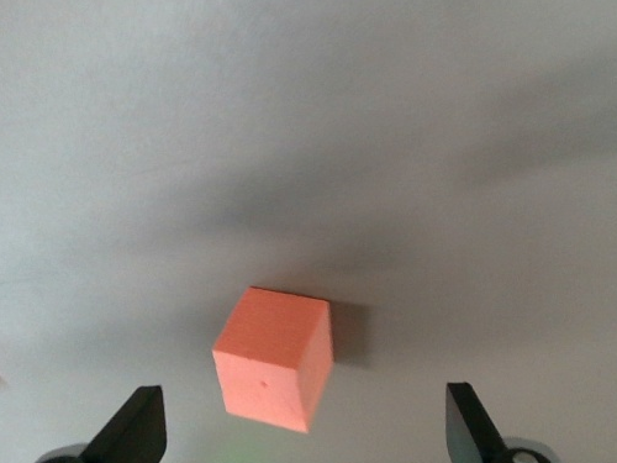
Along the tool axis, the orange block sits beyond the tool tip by 12 cm.
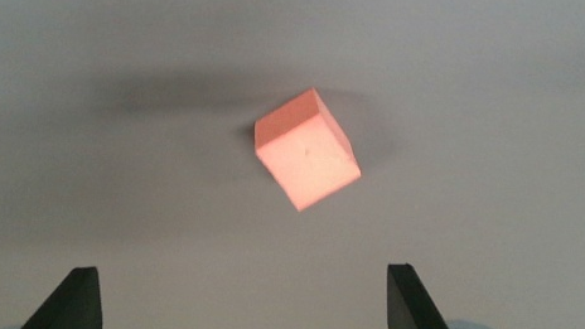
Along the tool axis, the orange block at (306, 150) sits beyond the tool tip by 21 cm.
